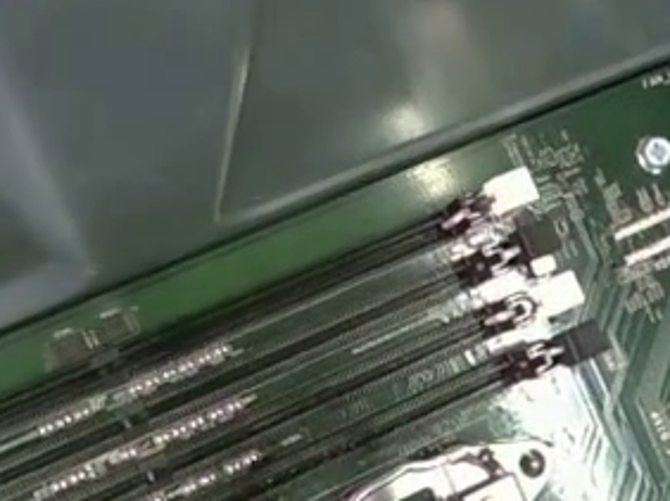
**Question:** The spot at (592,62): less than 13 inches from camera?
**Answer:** yes

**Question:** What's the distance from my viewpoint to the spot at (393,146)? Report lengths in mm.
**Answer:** 171 millimetres

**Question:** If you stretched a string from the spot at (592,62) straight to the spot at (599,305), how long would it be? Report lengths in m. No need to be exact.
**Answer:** 0.05 metres

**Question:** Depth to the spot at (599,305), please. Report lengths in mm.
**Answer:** 190 millimetres

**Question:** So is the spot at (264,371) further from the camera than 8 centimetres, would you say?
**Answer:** yes

